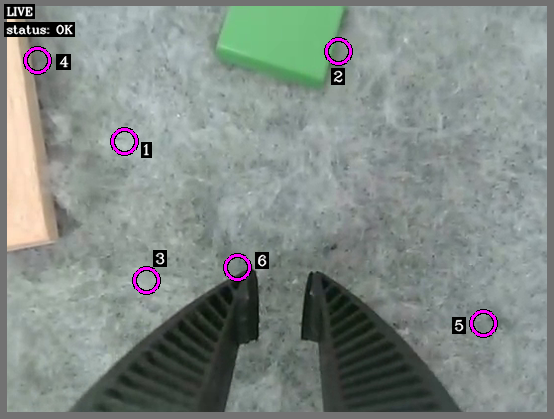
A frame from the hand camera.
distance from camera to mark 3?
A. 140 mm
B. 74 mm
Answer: A
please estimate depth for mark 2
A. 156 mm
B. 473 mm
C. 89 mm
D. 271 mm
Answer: A
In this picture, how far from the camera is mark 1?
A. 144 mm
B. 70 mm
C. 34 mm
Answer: A
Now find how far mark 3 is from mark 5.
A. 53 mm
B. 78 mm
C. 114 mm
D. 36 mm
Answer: C
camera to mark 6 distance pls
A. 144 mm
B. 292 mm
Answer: A
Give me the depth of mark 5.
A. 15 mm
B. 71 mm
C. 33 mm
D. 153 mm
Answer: D
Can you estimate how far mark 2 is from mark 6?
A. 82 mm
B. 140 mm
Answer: A
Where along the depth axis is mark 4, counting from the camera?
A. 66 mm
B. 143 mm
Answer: B
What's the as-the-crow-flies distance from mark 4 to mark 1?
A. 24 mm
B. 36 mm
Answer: B
